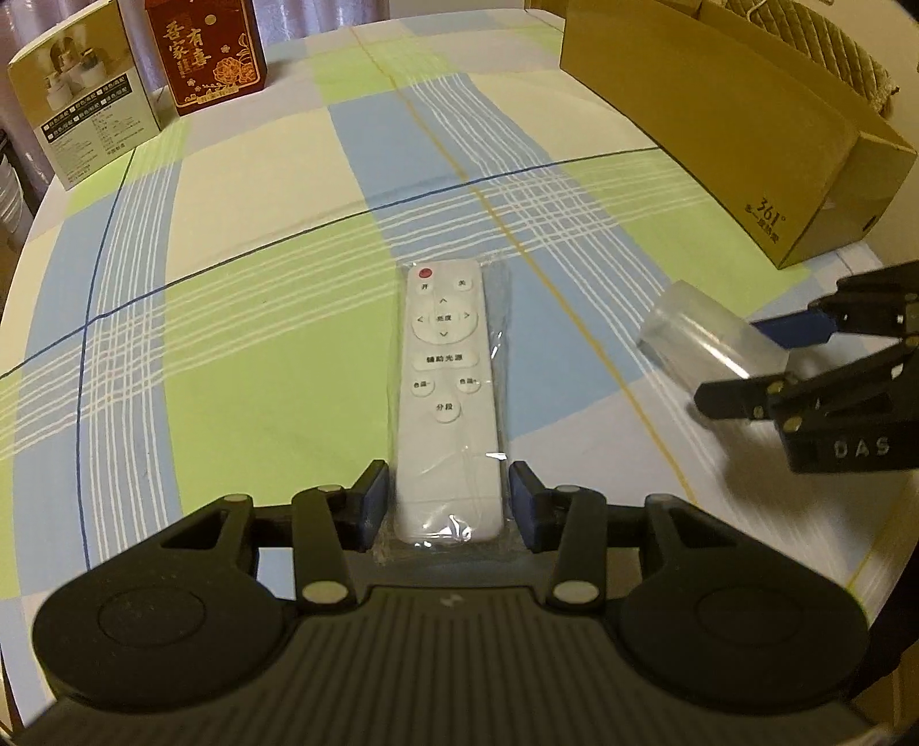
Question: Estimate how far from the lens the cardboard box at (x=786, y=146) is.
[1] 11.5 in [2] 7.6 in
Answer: [2]

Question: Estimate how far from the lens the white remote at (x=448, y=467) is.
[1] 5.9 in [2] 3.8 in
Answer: [1]

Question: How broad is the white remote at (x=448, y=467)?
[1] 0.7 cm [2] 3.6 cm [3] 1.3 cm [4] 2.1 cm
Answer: [2]

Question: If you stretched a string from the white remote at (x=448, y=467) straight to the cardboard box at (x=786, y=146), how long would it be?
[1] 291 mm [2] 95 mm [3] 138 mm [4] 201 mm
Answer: [1]

